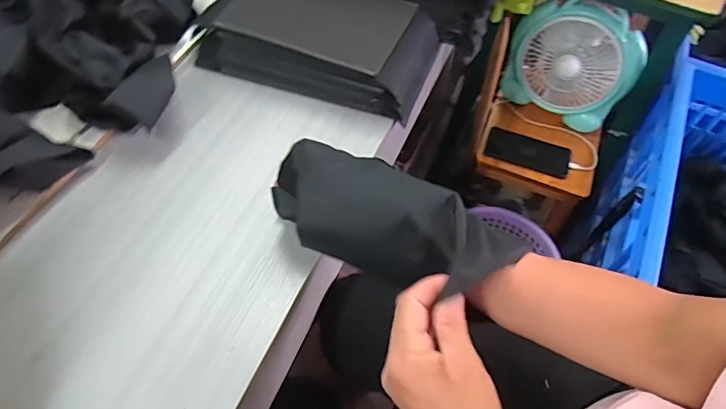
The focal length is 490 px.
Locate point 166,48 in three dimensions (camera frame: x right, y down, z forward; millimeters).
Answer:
(-249, -197, 617)

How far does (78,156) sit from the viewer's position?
51.7 centimetres

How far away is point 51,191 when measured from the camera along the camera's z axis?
514mm

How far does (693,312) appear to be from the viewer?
13.89 inches

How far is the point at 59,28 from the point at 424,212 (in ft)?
1.515

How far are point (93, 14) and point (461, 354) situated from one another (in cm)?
55.1

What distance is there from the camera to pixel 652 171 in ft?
2.787

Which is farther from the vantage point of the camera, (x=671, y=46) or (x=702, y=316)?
(x=671, y=46)

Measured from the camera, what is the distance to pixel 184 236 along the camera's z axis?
53.3cm

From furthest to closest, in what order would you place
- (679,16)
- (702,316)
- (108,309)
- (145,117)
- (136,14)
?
(679,16)
(136,14)
(145,117)
(108,309)
(702,316)

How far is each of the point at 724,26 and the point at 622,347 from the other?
3.937 feet

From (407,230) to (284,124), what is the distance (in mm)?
280

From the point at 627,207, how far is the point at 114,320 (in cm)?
78.8

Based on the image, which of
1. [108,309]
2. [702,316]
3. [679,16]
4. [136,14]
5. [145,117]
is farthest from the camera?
[679,16]

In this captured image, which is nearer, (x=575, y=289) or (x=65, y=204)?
(x=575, y=289)

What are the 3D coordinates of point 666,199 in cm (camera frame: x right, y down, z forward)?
(45.1, -0.7, 72.6)

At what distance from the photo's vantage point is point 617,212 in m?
0.858

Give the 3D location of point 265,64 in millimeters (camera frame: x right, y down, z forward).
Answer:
(-122, -174, 609)

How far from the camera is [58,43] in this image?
0.536 meters

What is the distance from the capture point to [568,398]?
46.8 cm

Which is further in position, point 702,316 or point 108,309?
point 108,309

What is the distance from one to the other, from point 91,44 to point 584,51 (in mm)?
837

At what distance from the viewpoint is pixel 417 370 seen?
0.991 ft
